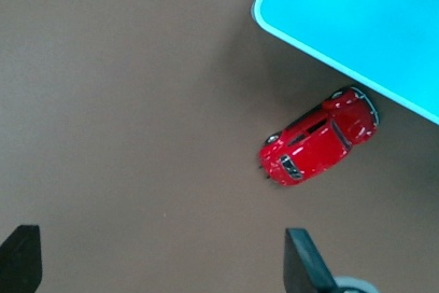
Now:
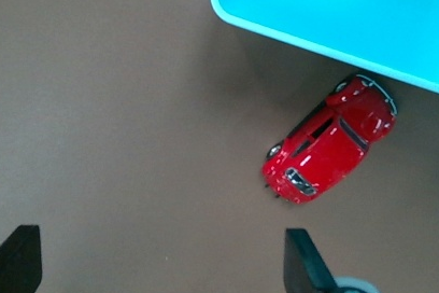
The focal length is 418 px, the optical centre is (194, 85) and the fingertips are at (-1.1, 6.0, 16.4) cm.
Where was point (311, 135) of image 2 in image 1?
[306, 130]
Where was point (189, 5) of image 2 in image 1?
[223, 4]
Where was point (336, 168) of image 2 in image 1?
[320, 161]
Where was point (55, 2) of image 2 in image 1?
out of view
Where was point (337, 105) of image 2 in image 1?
[331, 109]
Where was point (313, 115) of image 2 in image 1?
[310, 114]
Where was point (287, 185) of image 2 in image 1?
[279, 169]
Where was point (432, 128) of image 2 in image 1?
[404, 141]
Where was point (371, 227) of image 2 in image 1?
[341, 215]
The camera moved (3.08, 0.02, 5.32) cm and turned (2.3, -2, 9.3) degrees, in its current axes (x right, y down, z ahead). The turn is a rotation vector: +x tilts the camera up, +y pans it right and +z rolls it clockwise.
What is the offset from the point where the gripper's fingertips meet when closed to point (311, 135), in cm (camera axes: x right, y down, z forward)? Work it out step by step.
Same point in image 1: (306, 130)
Lens distortion: small
Corrected for the turn = (306, 130) rotated by (-2.3, 2, -9.3) degrees = (330, 127)
Parallax in x = 330 − 311 = 19 px
Pixels from centre = 330 − 194 = 136 px
Depth = (focal length × move right − pixels from centre × move ahead) ÷ parallax = (418 × 3.08 − 136 × 5.32) ÷ 19 = (1287.44 − 723.52) ÷ 19 = 563.92 ÷ 19 = 29.7 cm
Right of the camera = (x − centre x) × depth ÷ focal length = (311 − 194) × 29.7 ÷ 418 = 8.3 cm
Down from the camera = (y − centre y) × depth ÷ focal length = (135 − 85) × 29.7 ÷ 418 = 3.6 cm
From the fingertips = (right, down, depth) − fingertips = (8.3, 3.6, 29.7) − (-1.1, 6.0, 16.4) = (9.4, -2.4, 13.3) cm
If I closed now, would that point be between the fingertips? no
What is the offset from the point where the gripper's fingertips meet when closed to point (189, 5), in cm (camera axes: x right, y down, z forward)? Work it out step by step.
Same point in image 1: (223, 4)
Lens distortion: small
Corrected for the turn = (223, 4) rotated by (-2.3, 2, -9.3) degrees = (225, 16)
Parallax in x = 225 − 189 = 36 px
Pixels from centre = 225 − 194 = 31 px
Depth = (focal length × move right − pixels from centre × move ahead) ÷ parallax = (418 × 3.08 − 31 × 5.32) ÷ 36 = (1287.44 − 164.92) ÷ 36 = 1122.52 ÷ 36 = 31.2 cm
Right of the camera = (x − centre x) × depth ÷ focal length = (189 − 194) × 31.2 ÷ 418 = -0.4 cm
Down from the camera = (y − centre y) × depth ÷ focal length = (5 − 85) × 31.2 ÷ 418 = -6.0 cm
From the fingertips = (right, down, depth) − fingertips = (-0.4, -6.0, 31.2) − (-1.1, 6.0, 16.4) = (0.7, -12.0, 14.8) cm
If I closed now, would that point be between the fingertips? no
